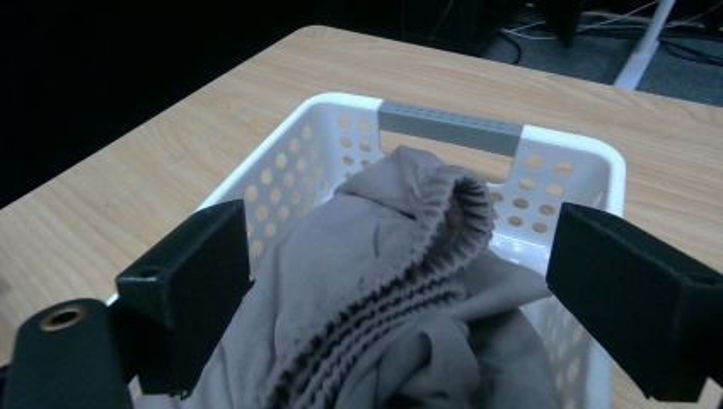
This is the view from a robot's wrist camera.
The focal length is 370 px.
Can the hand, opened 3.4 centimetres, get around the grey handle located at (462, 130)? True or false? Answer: true
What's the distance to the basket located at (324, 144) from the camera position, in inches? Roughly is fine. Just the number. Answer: 10
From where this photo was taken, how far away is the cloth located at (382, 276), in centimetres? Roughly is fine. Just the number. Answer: 13
